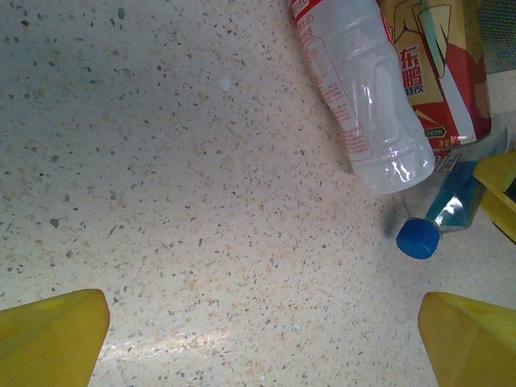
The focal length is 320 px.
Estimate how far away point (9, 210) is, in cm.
12.9
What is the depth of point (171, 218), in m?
0.17
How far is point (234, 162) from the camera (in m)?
0.19
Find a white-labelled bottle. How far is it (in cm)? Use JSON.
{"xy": [350, 50], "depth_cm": 18.5}
